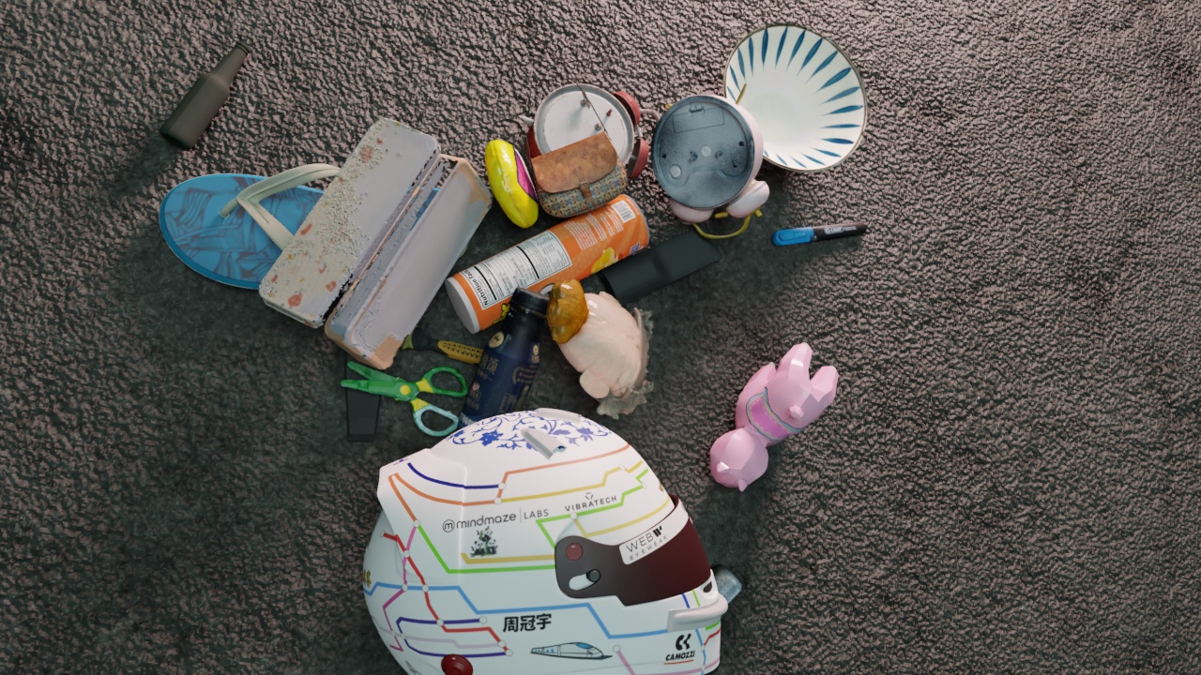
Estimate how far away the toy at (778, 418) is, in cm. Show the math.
Edges: (828, 365), (714, 480)
Actual size across the line of sight ~ 17.0 cm
Apparent size = sqrt((828 - 714)**2 + (480 - 365)**2) = 162 px
Focal length ~ 860 px
Depth = focal length * actual size / apparent size = 860 * 17.0 / 162 = 90.2 cm
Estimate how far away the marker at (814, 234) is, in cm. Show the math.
Edges: (772, 238), (867, 228)
Actual size across the line of sight ~ 11.2 cm
Apparent size = sqrt((867 - 772)**2 + (238 - 228)**2) = 96 px
Depth = focal length * actual size / apparent size = 860 * 11.2 / 96 = 100.3 cm
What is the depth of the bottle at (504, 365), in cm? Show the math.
Edges: (524, 288), (475, 422)
Actual size across the line of sight ~ 13.9 cm
Apparent size = sqrt((524 - 475)**2 + (422 - 288)**2) = 143 px
Depth = focal length * actual size / apparent size = 860 * 13.9 / 143 = 83.6 cm
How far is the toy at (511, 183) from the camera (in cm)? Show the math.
Edges: (492, 140), (529, 227)
Actual size across the line of sight ~ 9.7 cm
Apparent size = sqrt((529 - 492)**2 + (227 - 140)**2) = 95 px
Depth = focal length * actual size / apparent size = 860 * 9.7 / 95 = 87.8 cm
